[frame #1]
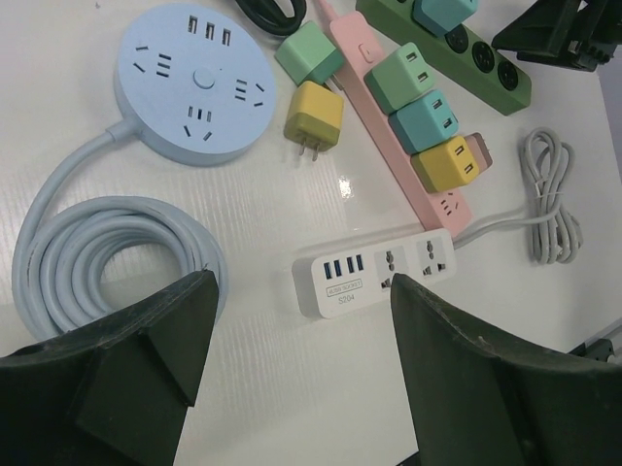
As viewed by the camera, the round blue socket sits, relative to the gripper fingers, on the left.
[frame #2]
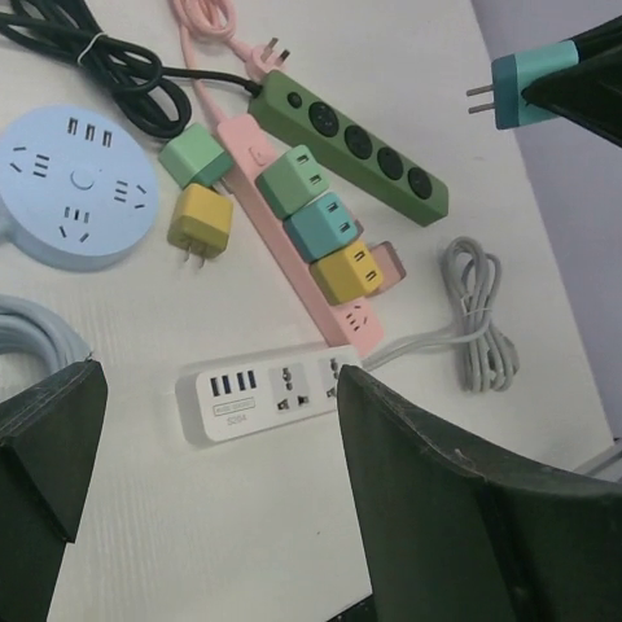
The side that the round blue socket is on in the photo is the left.
